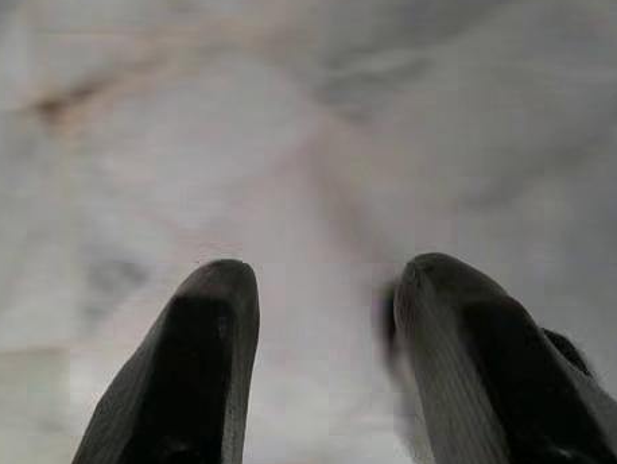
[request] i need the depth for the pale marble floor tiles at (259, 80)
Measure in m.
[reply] roughly 0.821 metres
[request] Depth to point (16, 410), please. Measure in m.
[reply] roughly 0.830 metres
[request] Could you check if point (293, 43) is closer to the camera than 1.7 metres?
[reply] yes
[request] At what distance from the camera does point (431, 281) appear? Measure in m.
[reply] roughly 0.086 metres
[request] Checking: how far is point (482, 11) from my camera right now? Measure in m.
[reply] roughly 0.854 metres
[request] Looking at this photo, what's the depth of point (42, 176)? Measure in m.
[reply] roughly 0.840 metres
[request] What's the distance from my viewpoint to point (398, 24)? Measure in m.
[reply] roughly 0.842 metres
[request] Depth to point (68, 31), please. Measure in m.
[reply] roughly 0.843 metres
